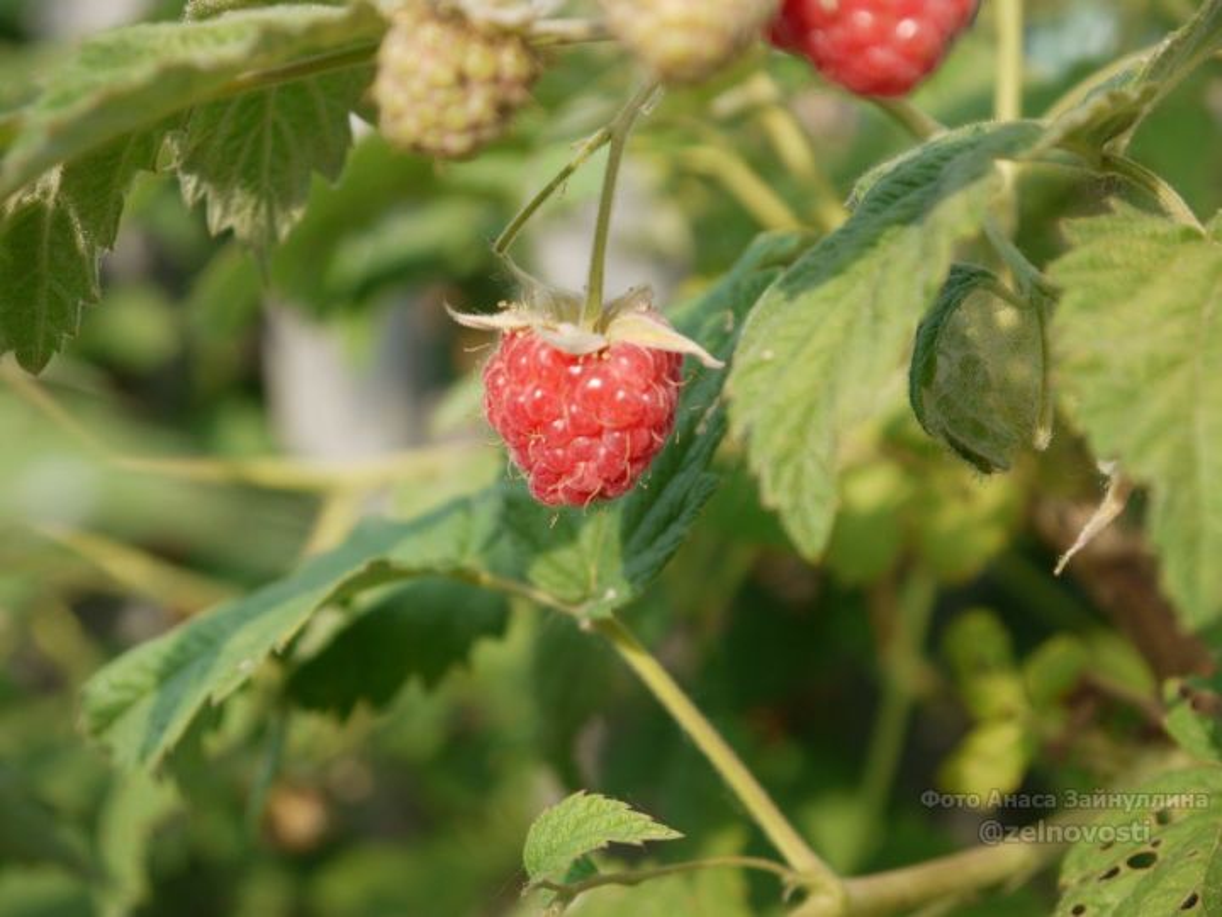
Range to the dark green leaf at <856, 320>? 217 mm
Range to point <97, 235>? 251 mm
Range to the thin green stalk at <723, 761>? 277 mm
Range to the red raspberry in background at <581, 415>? 247 mm
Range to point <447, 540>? 312 mm
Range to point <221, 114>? 249 mm
